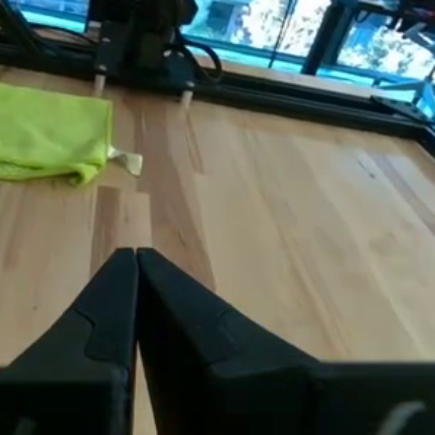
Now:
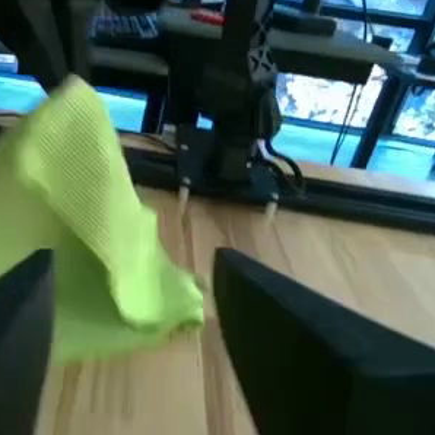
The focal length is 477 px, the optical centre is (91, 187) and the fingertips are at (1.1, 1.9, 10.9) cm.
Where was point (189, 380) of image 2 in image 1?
[77, 234]
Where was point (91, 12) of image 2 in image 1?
out of view
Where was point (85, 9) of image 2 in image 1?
out of view
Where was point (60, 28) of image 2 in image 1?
out of view
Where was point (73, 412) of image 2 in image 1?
out of view
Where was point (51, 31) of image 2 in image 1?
out of view
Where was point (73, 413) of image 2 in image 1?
out of view
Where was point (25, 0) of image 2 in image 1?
out of view
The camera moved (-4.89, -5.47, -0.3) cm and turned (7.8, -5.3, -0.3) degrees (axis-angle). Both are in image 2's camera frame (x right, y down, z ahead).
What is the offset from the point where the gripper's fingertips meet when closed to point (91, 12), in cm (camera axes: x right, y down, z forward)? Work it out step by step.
Match in image 1: out of view, so can't triangulate
Estimated depth ~ 23.6 cm
Right of the camera = (x - centre x) * depth / focal length = (91 - 91) * 23.6 / 477 = 0.0 cm
Down from the camera = (y - centre y) * depth / focal length = (12 - 187) * 23.6 / 477 = -8.7 cm
From the fingertips = (right, down, depth) - fingertips = (0.0, -8.7, 23.6) - (1.1, 1.9, 10.9) = (-1.1, -10.6, 12.7) cm
Between the fingers? no
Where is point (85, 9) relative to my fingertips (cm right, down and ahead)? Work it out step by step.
Match in image 1: out of view, so can't triangulate
Estimated depth ~ 23.4 cm
Right of the camera = (x - centre x) * depth / focal length = (85 - 91) * 23.4 / 477 = -0.3 cm
Down from the camera = (y - centre y) * depth / focal length = (9 - 187) * 23.4 / 477 = -8.7 cm
From the fingertips = (right, down, depth) - fingertips = (-0.3, -8.7, 23.4) - (1.1, 1.9, 10.9) = (-1.4, -10.6, 12.5) cm
Between the fingers? no
